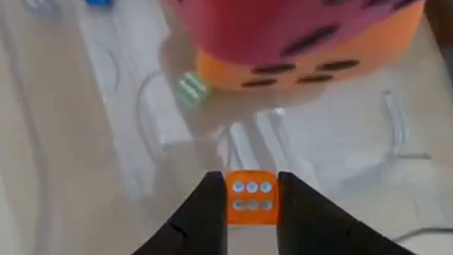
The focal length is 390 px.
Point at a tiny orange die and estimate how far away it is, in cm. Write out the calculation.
Pixel: (251, 199)
Endpoints: (251, 170), (251, 224)
Apparent size = 224 - 170 = 54 px
True size: about 1.4 cm
Distance = focal length * true size / apparent size = 390 * 1.4 / 54 = 10.1 cm
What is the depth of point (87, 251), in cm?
18.9
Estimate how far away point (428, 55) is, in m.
0.214
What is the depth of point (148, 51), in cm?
20.2
